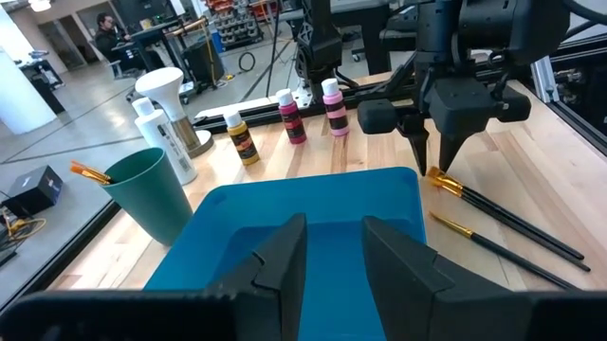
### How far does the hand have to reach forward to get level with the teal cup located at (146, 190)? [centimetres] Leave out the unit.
24.1

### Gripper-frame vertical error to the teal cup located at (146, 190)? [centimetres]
9.0 down

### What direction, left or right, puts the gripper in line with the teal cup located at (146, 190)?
left

